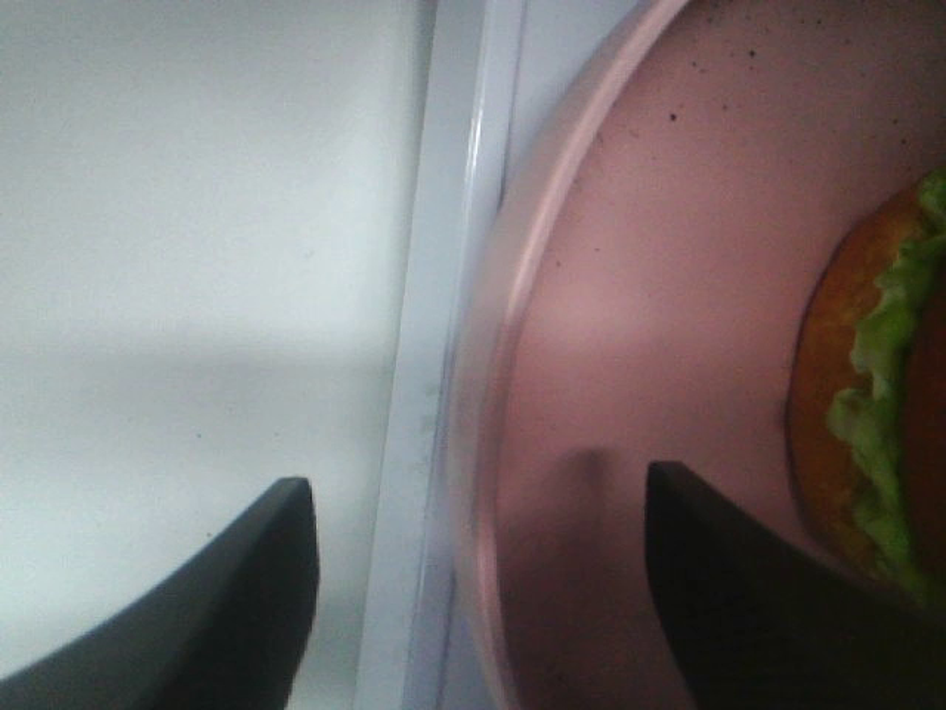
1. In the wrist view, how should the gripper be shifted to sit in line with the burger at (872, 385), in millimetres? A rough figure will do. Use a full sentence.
In its own frame, the gripper should go toward the burger at (872, 385) by 72 mm right and 17 mm up.
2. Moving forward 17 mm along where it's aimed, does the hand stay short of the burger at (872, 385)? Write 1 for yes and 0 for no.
1
